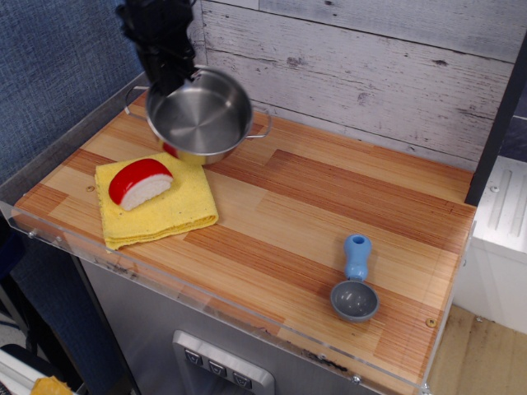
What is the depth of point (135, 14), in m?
0.411
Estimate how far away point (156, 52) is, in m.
0.445
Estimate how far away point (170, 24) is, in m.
0.424
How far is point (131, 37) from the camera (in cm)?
46.6
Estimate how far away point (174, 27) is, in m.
0.430
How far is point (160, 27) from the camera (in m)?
0.418
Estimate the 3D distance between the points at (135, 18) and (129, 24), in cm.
2.4
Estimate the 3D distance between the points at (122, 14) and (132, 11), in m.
0.041
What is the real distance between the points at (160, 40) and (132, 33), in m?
0.052
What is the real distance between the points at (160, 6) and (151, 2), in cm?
1.0
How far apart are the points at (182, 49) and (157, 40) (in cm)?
2.6
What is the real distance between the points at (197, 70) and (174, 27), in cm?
4.2
